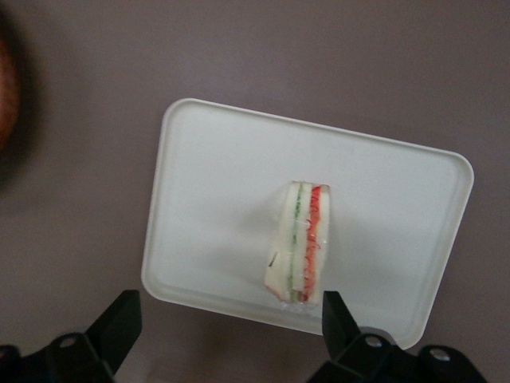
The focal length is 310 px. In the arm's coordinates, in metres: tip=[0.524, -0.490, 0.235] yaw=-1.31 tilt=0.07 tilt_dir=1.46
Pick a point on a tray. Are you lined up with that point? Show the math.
Tray: at (229, 159)
Spot straight below the gripper: (258, 211)
Gap right in the picture ≈ -0.036 m
Gap up in the picture ≈ 0.064 m
Picture right, in the arm's axes = (cos(yaw), sin(yaw)) = (cos(-1.31), sin(-1.31)) = (0.258, -0.966)
Picture up, in the arm's axes = (-sin(yaw), cos(yaw)) = (0.966, 0.258)
Move = gap right · picture right + gap up · picture up = -0.036 · (0.258, -0.966) + 0.064 · (0.966, 0.258) = (0.053, 0.051) m
New position = tip + move = (0.524, -0.490) + (0.053, 0.051) = (0.577, -0.439) m
Length of the move = √(0.053² + 0.051²) = 0.074 m
Lined up (within 0.02 m)? 0.074 ≥ 0.02, so no
